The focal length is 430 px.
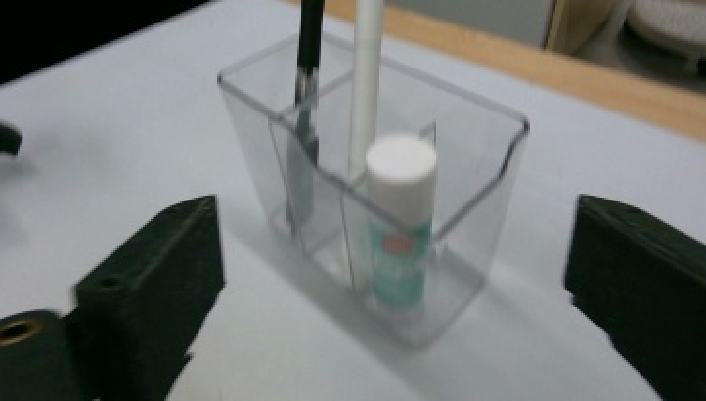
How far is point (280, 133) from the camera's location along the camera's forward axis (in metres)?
0.172

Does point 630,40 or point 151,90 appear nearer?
point 151,90

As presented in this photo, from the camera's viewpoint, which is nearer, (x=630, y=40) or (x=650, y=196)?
(x=650, y=196)

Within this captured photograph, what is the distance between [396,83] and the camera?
193 mm

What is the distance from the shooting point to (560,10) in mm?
1281

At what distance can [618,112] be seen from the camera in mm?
345

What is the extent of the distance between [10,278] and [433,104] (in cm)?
26.3

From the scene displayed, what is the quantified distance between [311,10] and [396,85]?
57 mm

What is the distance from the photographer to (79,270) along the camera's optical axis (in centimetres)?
25.3

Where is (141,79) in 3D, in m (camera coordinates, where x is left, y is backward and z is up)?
(0.207, -0.412, 0.119)

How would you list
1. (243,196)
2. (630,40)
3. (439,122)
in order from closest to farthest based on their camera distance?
1. (439,122)
2. (243,196)
3. (630,40)

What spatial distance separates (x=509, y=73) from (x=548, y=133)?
119mm

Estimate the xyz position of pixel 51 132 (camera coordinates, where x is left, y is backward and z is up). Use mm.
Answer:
(257, -360, 59)

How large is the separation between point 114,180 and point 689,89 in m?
1.683

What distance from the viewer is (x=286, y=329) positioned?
0.216 m

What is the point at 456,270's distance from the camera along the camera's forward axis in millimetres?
171

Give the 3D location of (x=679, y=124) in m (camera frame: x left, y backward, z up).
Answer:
(-0.258, -0.330, 0.060)

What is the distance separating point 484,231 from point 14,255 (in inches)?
11.07

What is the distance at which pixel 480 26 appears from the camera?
4.816ft

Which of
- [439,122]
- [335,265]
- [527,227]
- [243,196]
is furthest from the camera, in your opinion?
[243,196]

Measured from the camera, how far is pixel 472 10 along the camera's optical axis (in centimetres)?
144.9

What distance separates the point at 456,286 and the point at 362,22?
120 mm
